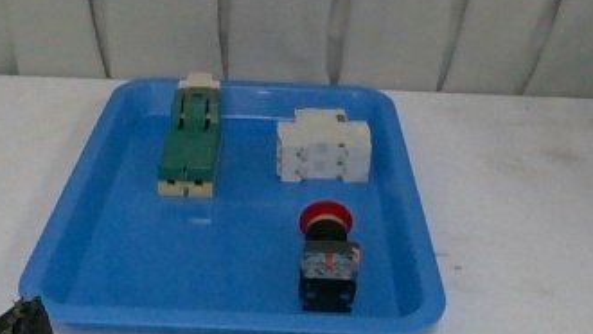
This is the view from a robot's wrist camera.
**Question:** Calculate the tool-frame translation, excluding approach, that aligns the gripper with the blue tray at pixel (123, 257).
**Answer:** Left: 0.109 m, down: 0.250 m

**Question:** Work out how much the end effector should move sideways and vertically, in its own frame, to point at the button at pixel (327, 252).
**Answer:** Right: 0.034 m, down: 0.223 m

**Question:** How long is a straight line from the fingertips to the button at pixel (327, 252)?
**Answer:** Roughly 0.378 m

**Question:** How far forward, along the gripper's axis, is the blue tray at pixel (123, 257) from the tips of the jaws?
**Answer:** Roughly 0.332 m

